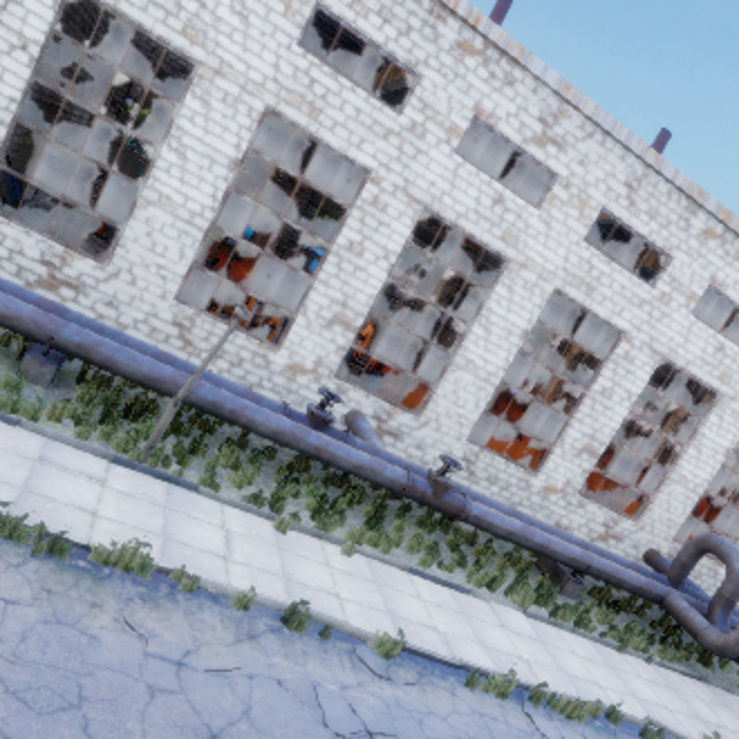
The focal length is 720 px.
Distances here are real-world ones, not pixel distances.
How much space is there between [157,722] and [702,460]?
20965mm

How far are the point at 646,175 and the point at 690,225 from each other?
216 centimetres

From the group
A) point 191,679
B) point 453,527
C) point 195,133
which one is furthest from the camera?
point 453,527

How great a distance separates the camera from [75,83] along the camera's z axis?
2667 cm

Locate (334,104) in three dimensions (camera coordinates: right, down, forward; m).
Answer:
(-0.74, -6.24, 18.00)

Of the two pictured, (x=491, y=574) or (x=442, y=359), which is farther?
(x=442, y=359)

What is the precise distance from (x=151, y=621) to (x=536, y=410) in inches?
1232

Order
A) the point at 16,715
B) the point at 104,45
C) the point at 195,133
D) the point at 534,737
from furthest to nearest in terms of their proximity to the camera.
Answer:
the point at 104,45, the point at 195,133, the point at 534,737, the point at 16,715

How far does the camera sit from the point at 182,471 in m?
12.9

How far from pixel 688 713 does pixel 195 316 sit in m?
14.8

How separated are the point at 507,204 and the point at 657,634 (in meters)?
12.6

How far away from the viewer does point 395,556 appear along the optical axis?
14.7m

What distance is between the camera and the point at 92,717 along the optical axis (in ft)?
22.3

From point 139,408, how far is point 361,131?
28.4 ft

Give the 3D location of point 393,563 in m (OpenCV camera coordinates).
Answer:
(0.51, 3.92, 14.05)

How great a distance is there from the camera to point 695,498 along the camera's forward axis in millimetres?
23605

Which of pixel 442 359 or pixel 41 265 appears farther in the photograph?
pixel 442 359

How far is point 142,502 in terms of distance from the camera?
37.7 feet

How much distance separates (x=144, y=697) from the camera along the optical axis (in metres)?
7.37

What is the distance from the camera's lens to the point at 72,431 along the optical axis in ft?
41.9

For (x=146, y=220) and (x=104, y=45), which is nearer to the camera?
(x=146, y=220)

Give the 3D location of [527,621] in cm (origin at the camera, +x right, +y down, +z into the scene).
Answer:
(343, 545, 1474)

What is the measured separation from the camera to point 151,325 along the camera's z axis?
724 inches
